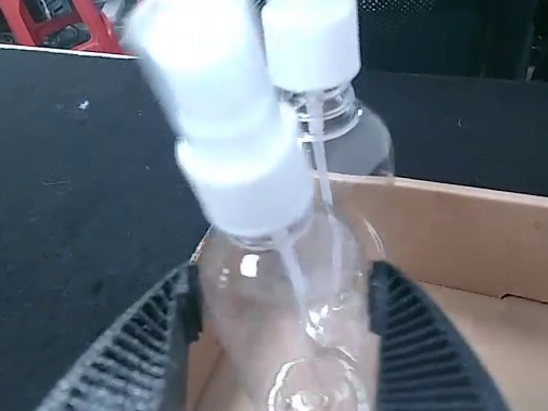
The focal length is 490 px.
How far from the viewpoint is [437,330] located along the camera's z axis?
0.340 ft

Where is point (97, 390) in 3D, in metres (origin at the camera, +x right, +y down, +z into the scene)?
(-0.033, 0.034, 0.091)

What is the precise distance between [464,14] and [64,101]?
0.347 metres

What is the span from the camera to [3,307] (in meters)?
0.238

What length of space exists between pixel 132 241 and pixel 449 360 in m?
0.189

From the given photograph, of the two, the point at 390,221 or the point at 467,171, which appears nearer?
the point at 390,221

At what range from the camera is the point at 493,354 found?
0.594ft

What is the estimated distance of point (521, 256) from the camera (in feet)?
0.591

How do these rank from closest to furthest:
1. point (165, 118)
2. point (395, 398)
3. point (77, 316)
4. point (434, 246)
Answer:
point (395, 398) < point (434, 246) < point (77, 316) < point (165, 118)

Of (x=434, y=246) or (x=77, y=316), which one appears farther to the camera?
(x=77, y=316)

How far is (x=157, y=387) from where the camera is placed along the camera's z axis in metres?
0.093

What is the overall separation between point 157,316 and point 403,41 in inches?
17.41

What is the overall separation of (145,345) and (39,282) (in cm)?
16.8

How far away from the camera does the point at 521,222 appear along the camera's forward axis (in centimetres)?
16.9

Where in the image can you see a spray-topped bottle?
(258,321)

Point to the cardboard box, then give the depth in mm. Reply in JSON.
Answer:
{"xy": [497, 245], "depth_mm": 180}

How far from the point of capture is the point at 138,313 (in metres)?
0.110

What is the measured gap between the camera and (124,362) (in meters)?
0.098

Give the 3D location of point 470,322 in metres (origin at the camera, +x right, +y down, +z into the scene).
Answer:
(0.076, 0.046, 0.191)
